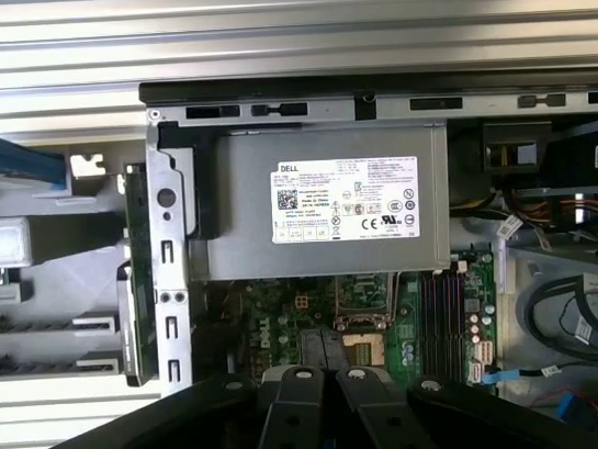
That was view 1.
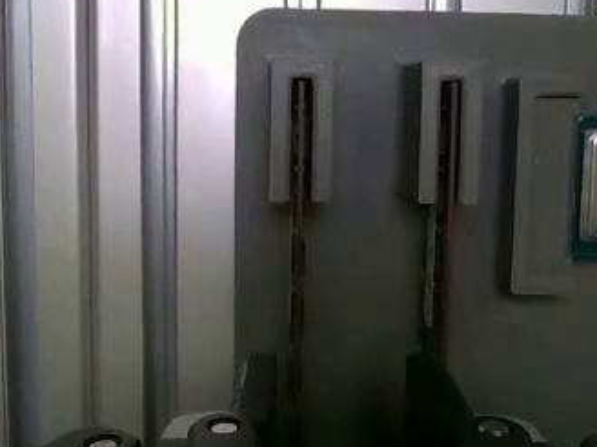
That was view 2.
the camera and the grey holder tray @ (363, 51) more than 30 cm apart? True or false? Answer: false
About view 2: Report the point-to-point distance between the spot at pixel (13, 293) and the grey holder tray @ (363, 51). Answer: 11.7 cm
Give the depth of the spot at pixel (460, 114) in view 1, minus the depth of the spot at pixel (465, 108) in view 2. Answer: 4.9 cm
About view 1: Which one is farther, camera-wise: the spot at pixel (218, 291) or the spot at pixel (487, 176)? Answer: the spot at pixel (487, 176)
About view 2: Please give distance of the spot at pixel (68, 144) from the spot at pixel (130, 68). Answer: 2.7 cm
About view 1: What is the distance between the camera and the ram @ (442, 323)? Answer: 37.5 cm
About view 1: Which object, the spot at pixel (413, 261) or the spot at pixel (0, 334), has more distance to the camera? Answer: the spot at pixel (0, 334)
